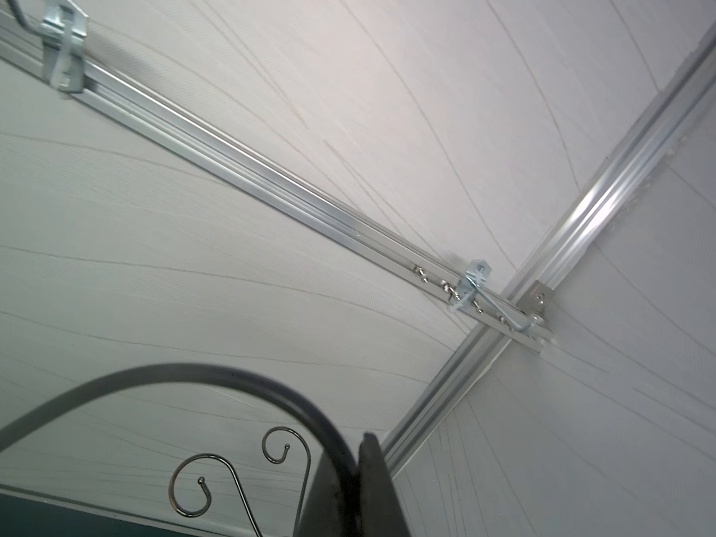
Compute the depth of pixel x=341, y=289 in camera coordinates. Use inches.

17.0

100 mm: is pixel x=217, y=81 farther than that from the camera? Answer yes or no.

Yes.

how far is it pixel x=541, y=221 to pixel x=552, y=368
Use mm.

168

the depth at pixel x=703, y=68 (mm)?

367

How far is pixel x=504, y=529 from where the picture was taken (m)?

0.381

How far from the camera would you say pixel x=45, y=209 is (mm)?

355

